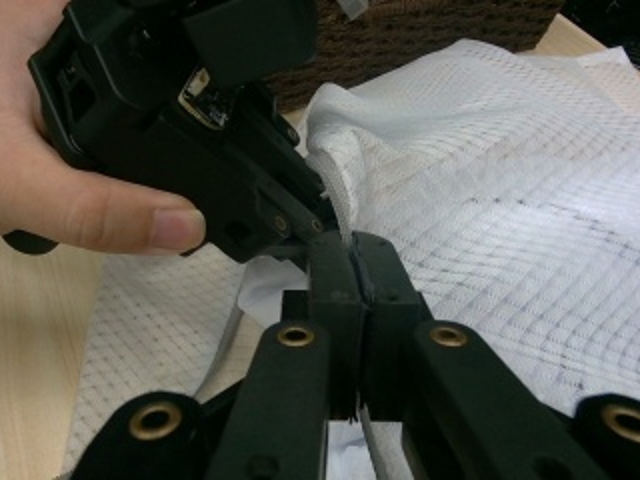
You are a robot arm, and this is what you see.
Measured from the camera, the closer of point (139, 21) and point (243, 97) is point (139, 21).
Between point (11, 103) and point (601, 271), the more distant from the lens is point (601, 271).
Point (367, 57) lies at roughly thirty-one centimetres from the camera.
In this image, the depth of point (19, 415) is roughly nineteen centimetres.
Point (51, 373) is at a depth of twenty centimetres.
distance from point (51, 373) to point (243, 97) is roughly sixteen centimetres
